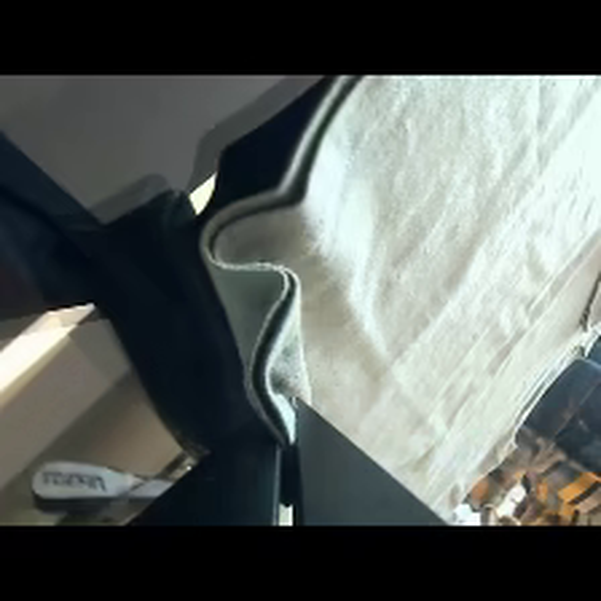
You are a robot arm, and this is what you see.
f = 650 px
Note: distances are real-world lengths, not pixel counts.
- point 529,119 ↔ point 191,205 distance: 15.7 centimetres.
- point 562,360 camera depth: 61.5 centimetres.
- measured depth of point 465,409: 44.1 centimetres.
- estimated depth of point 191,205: 14.0 centimetres.
